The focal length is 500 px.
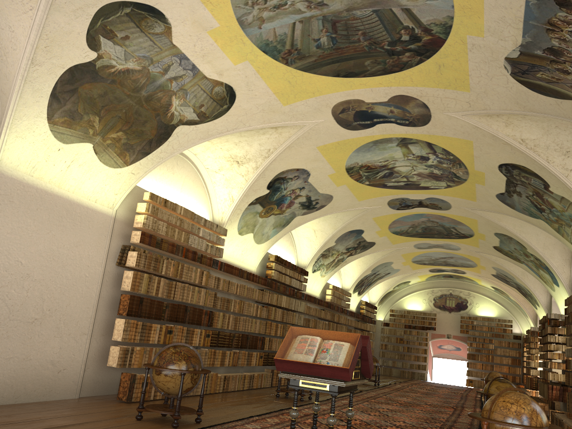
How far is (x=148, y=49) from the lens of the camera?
9.22 m

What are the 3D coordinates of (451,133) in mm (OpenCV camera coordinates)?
(4230, -2329, 12649)

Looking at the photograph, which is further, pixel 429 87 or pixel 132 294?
pixel 132 294

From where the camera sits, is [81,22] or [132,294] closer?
[81,22]

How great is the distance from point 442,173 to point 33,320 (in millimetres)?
12117

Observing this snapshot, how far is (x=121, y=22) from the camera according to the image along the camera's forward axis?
8482 mm

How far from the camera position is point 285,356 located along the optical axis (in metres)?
8.00

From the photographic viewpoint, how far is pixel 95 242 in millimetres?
10973

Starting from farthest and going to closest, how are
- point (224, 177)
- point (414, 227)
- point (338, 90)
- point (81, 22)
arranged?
point (414, 227)
point (224, 177)
point (338, 90)
point (81, 22)

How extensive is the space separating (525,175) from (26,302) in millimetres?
12152

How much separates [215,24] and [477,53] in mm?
4797

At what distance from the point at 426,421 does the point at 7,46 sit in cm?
1291

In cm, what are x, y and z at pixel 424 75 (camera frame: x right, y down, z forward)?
(289, -311, 1030)

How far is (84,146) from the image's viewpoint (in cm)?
1010

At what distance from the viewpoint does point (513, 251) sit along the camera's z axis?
851 inches

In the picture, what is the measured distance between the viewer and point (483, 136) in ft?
39.8

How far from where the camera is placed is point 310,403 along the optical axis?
14309mm

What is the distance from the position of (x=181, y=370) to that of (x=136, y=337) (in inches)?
121

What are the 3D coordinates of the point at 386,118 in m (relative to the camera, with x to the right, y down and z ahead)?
(2.57, -2.71, 12.62)

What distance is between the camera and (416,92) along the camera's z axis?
36.4 ft

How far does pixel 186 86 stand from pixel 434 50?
16.5 feet

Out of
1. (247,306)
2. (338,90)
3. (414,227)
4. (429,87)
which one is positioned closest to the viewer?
(429,87)
